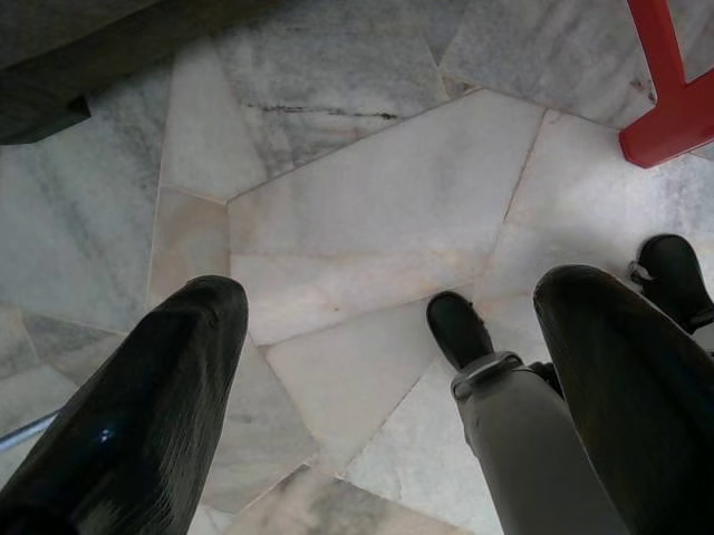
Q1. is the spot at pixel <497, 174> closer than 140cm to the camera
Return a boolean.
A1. true

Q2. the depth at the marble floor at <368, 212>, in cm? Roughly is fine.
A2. Roughly 66cm from the viewpoint.

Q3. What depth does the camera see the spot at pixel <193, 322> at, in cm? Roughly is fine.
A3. About 7cm from the camera.

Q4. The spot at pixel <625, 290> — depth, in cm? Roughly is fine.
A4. Maybe 8cm.

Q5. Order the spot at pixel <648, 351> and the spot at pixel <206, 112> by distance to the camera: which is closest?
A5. The spot at pixel <648, 351> is closest.

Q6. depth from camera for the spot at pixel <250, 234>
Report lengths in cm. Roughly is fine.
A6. I'd say 69cm.

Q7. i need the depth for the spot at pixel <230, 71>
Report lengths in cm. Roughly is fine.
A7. Its depth is about 67cm.

